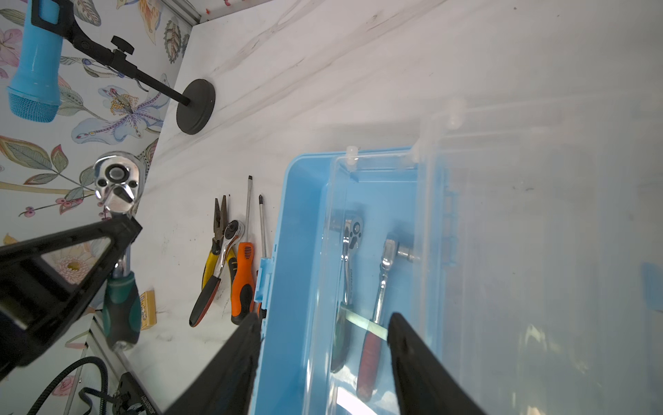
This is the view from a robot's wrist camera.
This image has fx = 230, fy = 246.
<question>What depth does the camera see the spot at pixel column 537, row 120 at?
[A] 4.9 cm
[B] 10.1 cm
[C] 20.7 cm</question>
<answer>C</answer>
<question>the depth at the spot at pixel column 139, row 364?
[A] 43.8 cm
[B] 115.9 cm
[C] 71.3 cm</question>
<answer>A</answer>
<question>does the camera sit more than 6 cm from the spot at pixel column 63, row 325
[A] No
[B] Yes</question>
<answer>B</answer>
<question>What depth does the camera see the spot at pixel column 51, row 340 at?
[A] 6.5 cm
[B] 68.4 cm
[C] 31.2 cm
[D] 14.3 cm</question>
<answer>D</answer>
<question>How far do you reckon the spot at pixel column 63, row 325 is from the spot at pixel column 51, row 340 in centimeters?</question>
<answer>0.8 cm</answer>
